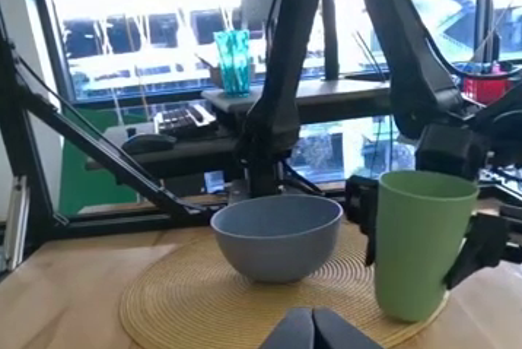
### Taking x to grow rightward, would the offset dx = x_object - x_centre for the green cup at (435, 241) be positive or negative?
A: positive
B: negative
A

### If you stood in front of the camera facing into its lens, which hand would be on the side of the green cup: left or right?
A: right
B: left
B

